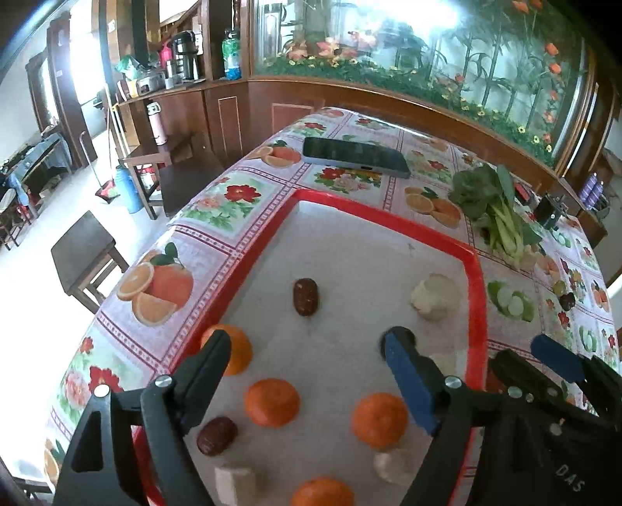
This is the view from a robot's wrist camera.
How far does the camera sit from the spot at (343, 429)?

13.4 cm

what depth is the spot at (306, 321) at

18.1 cm

In this picture, how far from the camera is the spot at (240, 69)?

88.8 cm

Estimate depth: the spot at (397, 270).

21.5 cm

